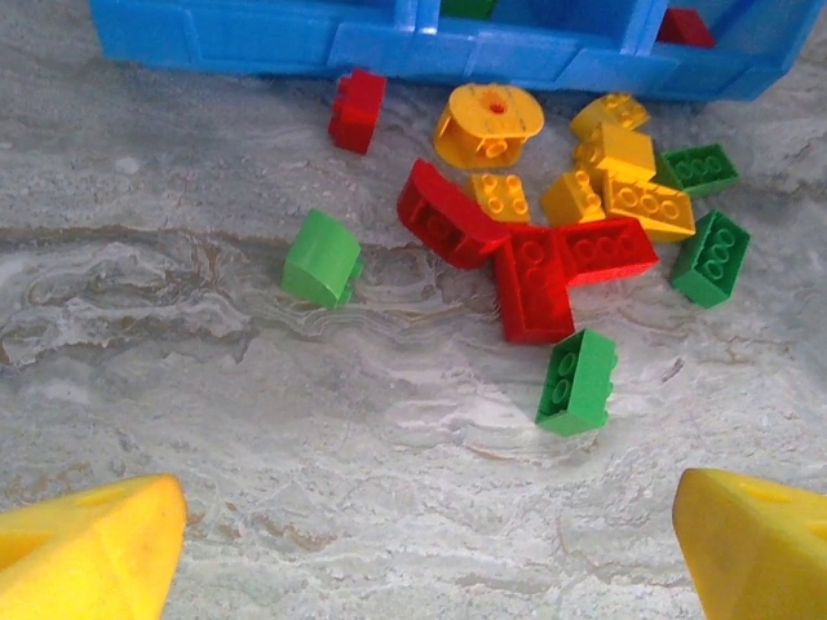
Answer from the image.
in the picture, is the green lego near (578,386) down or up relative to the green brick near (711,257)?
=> down
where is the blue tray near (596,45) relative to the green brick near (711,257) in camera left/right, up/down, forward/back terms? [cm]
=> 7.9 cm left; 13.2 cm up; 1.2 cm back
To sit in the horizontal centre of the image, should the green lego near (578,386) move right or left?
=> left
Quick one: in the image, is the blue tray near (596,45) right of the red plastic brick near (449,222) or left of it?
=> right
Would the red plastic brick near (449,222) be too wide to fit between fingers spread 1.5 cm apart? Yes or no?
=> yes
